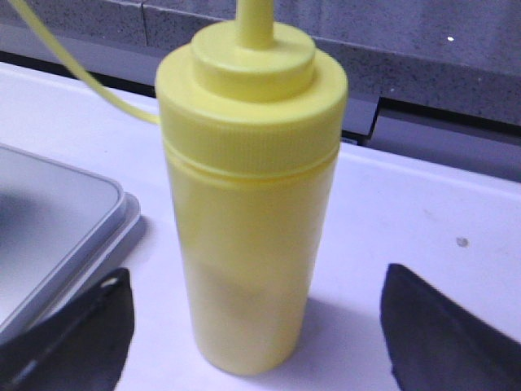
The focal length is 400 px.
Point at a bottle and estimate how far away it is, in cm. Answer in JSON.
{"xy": [252, 99], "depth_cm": 11.3}
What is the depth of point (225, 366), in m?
0.21
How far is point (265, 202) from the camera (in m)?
0.13
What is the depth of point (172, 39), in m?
0.37
